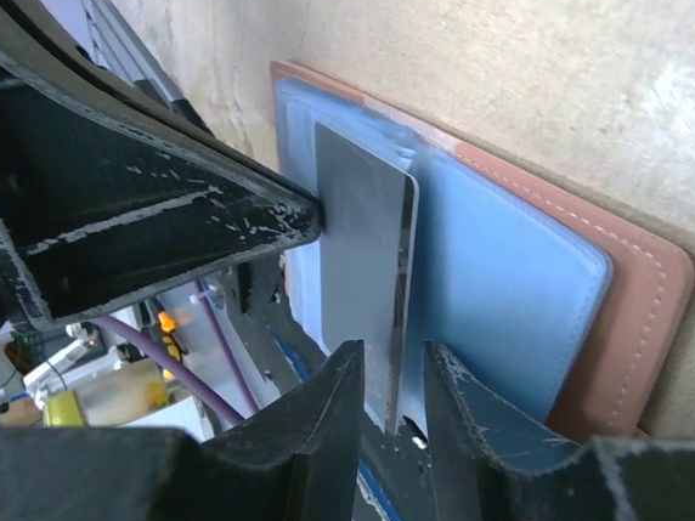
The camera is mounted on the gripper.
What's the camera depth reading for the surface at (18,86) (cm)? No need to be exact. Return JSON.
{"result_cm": 13}
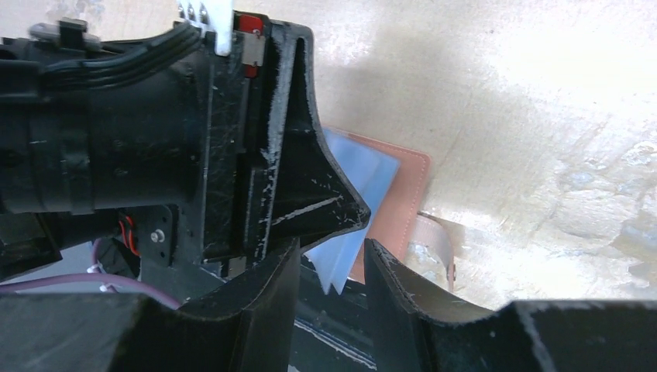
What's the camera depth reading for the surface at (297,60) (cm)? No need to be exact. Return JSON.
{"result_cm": 12}
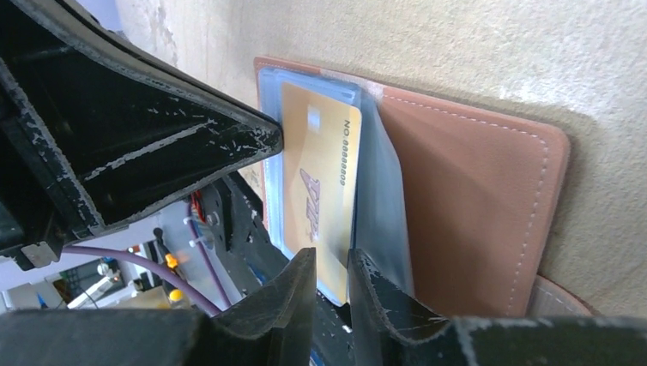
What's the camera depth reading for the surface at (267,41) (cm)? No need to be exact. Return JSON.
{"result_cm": 19}
